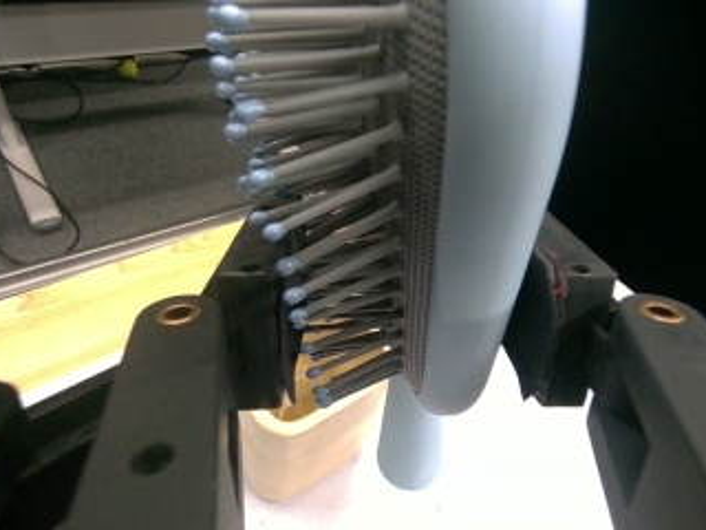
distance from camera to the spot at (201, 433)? About 5.5 cm.
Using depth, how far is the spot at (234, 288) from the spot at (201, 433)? About 3.1 cm.
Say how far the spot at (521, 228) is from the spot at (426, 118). About 2.2 cm.
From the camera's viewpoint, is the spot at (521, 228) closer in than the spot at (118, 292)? Yes.
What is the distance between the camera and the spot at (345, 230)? About 8.6 cm.
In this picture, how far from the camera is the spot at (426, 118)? About 6.7 cm.
